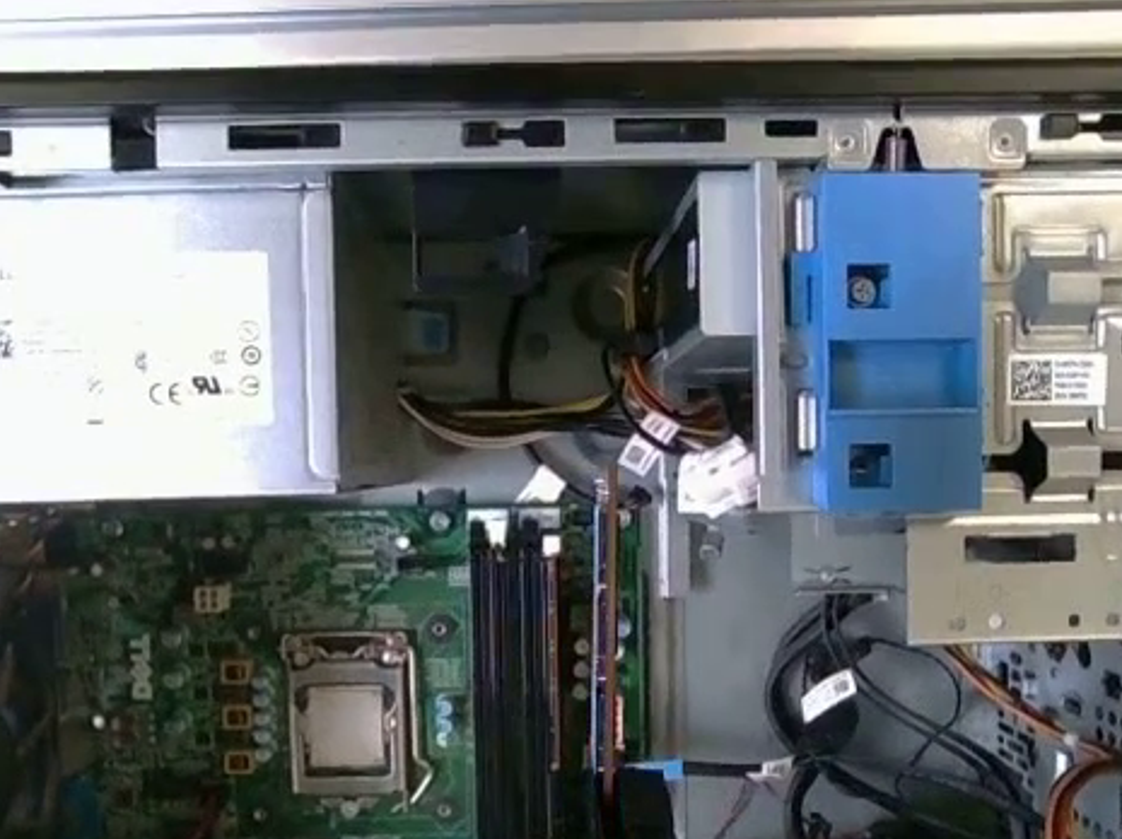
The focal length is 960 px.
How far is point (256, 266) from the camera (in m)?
0.238
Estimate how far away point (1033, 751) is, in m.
0.372
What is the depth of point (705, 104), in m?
0.226
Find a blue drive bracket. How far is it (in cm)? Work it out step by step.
Location: (884, 309)
Edge pixels: (885, 174), (885, 512)
Apparent size = 512 - 174 = 338 px
True size ≈ 8.1 cm
Depth = focal length * true size / apparent size = 960 * 8.1 / 338 = 23.0 cm
